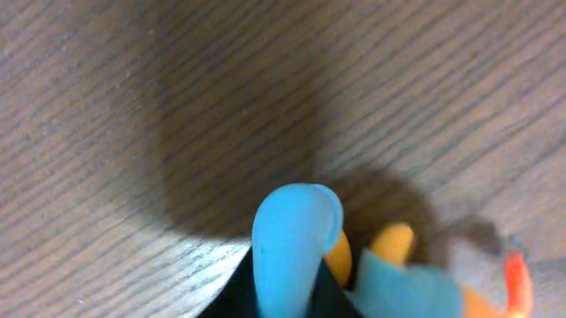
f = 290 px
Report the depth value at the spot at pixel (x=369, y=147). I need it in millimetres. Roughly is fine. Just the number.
101
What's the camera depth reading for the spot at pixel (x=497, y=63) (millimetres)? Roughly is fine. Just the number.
96
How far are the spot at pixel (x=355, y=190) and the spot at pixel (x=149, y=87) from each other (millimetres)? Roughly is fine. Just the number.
80
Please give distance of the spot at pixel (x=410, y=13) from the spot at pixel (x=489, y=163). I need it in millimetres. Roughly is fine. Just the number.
60
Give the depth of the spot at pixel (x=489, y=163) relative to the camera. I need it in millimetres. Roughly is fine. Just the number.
103
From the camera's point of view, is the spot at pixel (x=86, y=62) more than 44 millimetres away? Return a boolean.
true
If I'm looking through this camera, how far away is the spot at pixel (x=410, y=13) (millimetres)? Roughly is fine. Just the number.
92
